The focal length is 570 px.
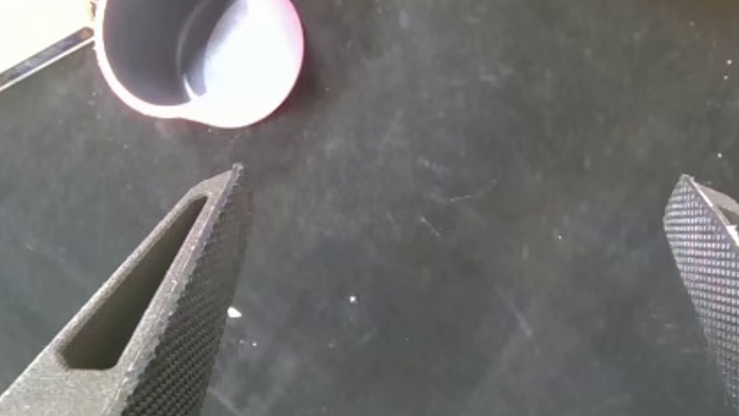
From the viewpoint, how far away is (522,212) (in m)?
0.264

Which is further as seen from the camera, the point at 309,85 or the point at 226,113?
the point at 309,85

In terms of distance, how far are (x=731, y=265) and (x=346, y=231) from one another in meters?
0.214

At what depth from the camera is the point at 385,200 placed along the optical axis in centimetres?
28.9

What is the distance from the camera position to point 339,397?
29.4 centimetres

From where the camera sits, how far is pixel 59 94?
0.359 m

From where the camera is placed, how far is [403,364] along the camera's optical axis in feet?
0.927

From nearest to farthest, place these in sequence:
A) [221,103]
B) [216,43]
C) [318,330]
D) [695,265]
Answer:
[695,265], [221,103], [318,330], [216,43]

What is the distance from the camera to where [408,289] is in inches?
11.13

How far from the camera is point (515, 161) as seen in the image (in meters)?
0.266

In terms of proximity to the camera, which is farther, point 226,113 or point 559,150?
point 226,113

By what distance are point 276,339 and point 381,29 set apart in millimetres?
170

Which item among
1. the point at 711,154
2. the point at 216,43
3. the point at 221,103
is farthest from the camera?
the point at 216,43

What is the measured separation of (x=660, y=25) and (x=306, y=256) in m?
0.202

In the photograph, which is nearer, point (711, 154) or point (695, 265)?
point (695, 265)

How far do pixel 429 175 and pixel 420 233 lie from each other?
2.9 cm

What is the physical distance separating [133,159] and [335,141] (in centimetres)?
12.5

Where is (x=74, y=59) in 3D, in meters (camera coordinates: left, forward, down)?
(0.174, 0.356, -0.089)

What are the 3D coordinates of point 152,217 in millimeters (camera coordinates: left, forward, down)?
(122, 335, 6)

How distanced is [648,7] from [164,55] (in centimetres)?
24.7

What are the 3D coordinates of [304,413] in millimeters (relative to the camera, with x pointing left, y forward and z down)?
(33, 300, 107)

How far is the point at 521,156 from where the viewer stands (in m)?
0.265

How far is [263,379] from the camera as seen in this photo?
1.014 ft
